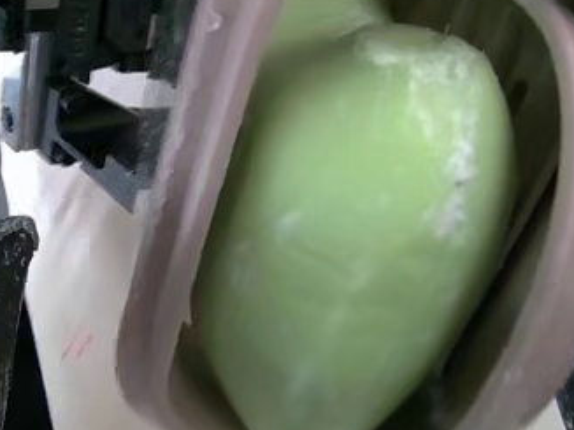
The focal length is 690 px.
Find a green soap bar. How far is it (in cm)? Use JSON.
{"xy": [364, 216], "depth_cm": 5.9}
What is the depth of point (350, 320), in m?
0.060
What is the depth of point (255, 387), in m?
0.068
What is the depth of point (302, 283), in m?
0.062
